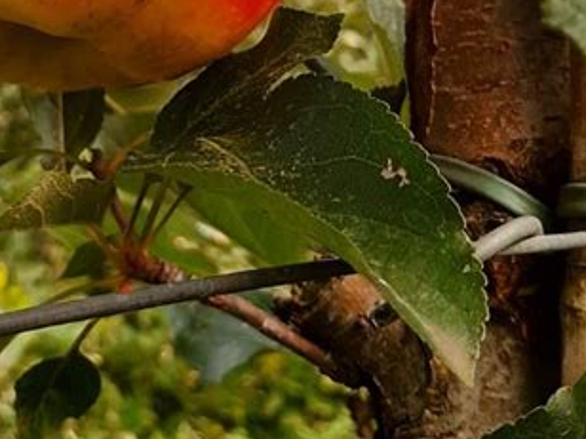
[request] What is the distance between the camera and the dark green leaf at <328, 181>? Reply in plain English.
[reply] I'd say 13.7 in.
